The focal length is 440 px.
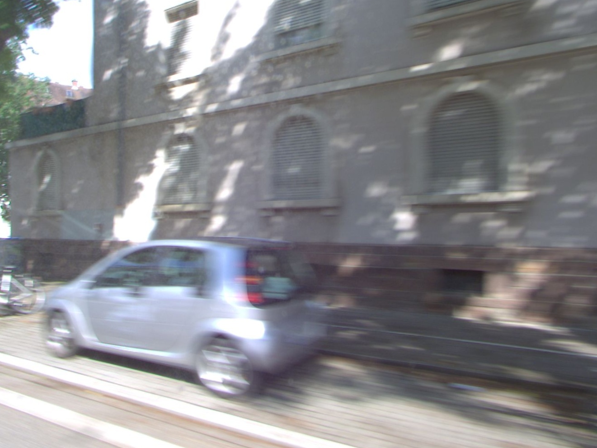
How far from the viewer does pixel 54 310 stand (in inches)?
214

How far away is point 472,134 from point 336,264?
10.3ft

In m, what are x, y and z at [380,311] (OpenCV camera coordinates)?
(1.45, 1.50, 8.18)

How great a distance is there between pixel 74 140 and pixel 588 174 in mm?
11869

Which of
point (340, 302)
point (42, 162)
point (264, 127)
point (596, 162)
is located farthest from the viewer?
point (42, 162)

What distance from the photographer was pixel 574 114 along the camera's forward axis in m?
7.11

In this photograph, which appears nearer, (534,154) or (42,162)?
(534,154)

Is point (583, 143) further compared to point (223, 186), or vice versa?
point (223, 186)

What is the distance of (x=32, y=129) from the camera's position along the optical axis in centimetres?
1319

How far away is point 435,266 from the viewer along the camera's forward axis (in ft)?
25.7

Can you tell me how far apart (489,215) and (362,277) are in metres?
2.31

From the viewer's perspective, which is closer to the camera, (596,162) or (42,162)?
(596,162)

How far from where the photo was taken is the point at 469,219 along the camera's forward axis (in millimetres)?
7701

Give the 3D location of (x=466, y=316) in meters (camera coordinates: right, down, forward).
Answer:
(2.70, 1.45, 7.60)

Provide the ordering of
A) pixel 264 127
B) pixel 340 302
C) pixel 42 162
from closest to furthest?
1. pixel 340 302
2. pixel 264 127
3. pixel 42 162

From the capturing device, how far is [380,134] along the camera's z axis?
832 cm

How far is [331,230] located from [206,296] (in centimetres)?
481

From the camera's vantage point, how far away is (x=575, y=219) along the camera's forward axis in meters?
7.06

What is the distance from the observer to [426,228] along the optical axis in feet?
26.2

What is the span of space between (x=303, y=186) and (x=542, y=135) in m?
4.08

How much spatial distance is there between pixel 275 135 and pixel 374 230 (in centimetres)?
282

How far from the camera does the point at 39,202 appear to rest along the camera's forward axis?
12859 millimetres

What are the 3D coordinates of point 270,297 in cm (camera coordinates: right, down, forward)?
(-29, 72, 451)
